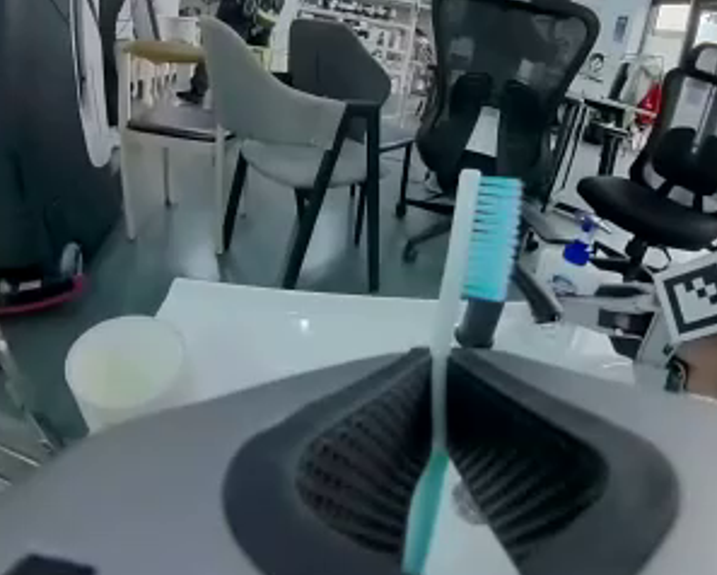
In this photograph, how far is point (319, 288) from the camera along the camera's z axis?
1227 millimetres

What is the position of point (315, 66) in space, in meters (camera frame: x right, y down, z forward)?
(-0.167, -0.699, 1.042)

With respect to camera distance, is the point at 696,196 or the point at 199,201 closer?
the point at 696,196

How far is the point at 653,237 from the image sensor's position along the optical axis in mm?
966

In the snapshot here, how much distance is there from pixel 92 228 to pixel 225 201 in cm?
45.0

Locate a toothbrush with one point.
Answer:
(479, 235)

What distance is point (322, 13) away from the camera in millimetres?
4355

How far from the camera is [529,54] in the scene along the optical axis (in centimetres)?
84.0

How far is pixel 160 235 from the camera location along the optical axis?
1317 mm

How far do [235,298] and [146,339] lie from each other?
0.183m

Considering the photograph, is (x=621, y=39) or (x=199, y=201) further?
(x=621, y=39)

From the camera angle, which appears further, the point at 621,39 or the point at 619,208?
the point at 621,39

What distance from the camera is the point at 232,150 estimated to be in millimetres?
1155

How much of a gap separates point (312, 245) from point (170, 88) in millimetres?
2968

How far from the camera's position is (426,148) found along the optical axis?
1.179 metres

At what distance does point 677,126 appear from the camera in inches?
40.92

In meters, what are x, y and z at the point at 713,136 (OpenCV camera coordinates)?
(1.377, -0.492, 0.923)

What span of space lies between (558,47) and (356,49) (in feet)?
2.032
